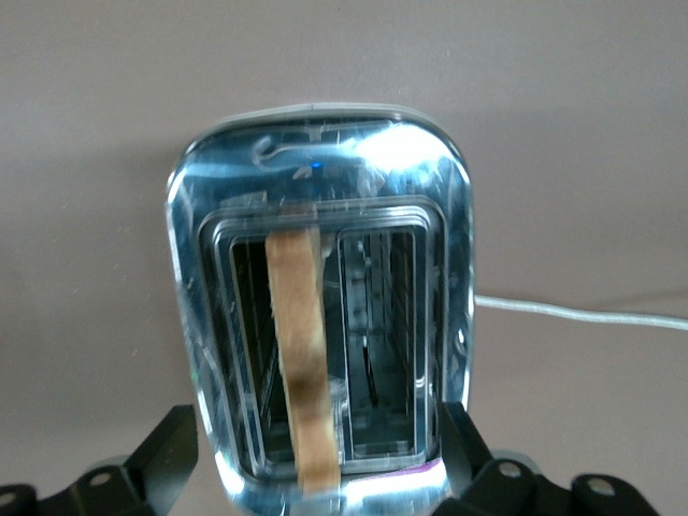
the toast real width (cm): 2
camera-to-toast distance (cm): 20
